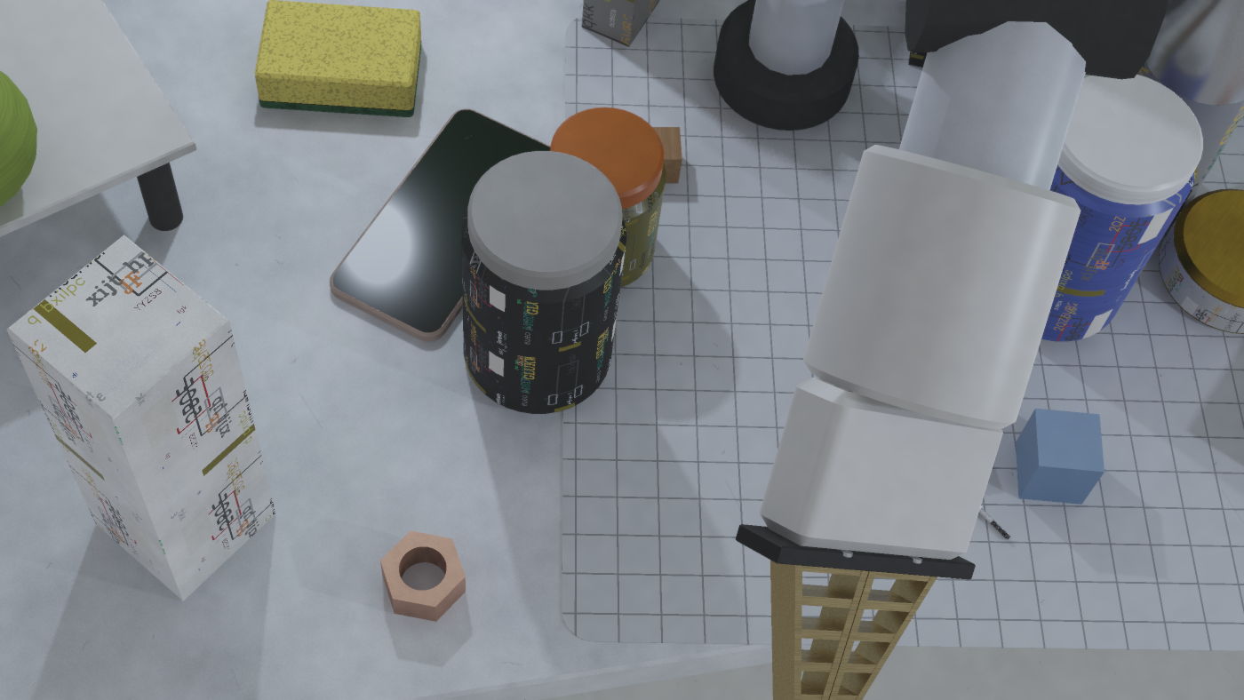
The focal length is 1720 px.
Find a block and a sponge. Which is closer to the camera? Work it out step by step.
Block: pixel (1059, 456), depth ≈ 91.8 cm
Sponge: pixel (338, 59), depth ≈ 103.1 cm
Compare the depths: 91.8 < 103.1
Answer: block
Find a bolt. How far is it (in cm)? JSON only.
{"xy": [993, 523], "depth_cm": 93.6}
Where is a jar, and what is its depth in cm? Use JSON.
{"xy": [1119, 194], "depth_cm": 87.8}
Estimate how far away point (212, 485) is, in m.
0.830
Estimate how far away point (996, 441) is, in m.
0.594
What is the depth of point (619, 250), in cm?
86.5
